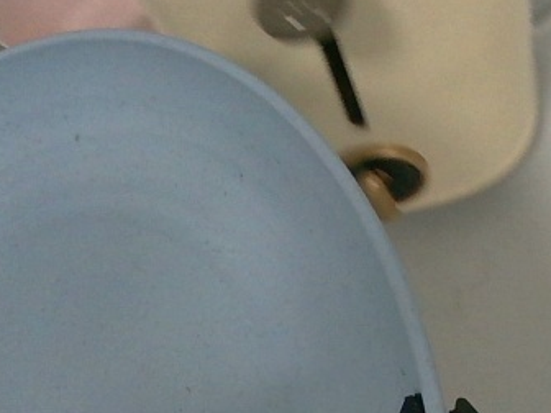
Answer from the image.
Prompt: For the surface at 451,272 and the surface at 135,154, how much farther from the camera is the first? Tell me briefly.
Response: 10.3 cm.

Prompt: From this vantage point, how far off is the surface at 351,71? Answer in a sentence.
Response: It's about 20.9 cm away.

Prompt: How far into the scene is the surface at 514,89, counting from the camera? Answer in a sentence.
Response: The depth is 23.6 cm.

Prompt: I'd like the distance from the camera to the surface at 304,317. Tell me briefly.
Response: 12.6 cm.

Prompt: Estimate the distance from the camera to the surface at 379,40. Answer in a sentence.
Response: That's 19.9 cm.

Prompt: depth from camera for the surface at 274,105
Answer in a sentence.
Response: It's about 11.7 cm away.

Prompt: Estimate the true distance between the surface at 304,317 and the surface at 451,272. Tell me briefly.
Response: Estimated: 15.5 cm.

